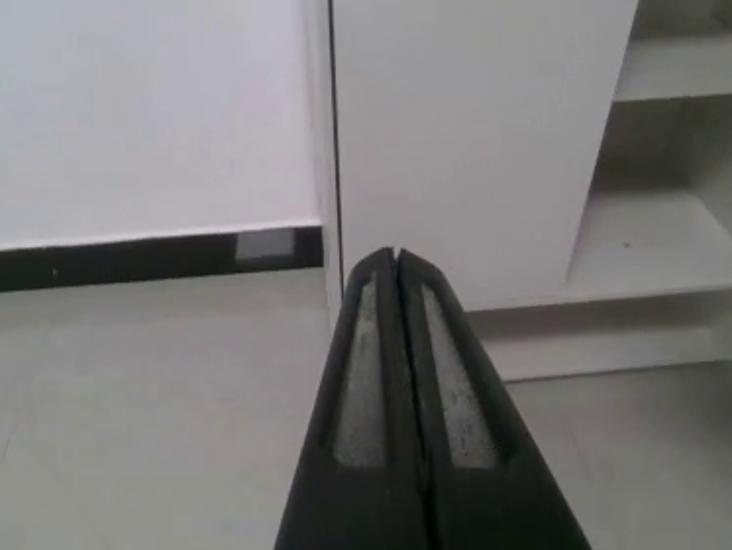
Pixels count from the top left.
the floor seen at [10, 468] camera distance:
68.1 centimetres
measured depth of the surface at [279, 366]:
79.1 centimetres
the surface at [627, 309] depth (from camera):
82.7 centimetres
